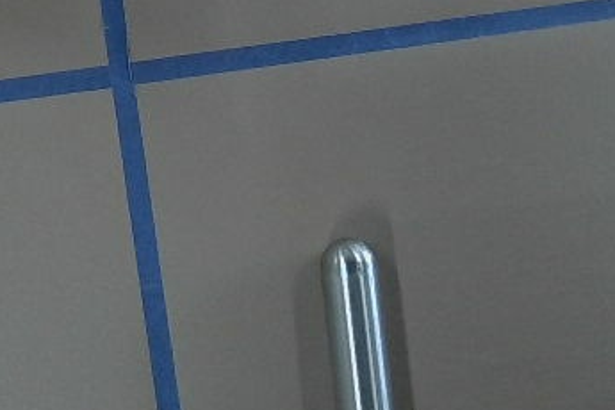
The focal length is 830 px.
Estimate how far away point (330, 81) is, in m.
0.36
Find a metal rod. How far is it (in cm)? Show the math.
Location: (348, 261)
Endpoints: (337, 392), (388, 386)
Apparent size = sqrt((388 - 337)^2 + (392 - 386)^2) = 51 px
Real size ≈ 2.2 cm
Distance = focal length * real size / apparent size = 830 * 2.2 / 51 = 35.8 cm
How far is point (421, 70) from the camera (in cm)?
36.5
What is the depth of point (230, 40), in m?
0.36
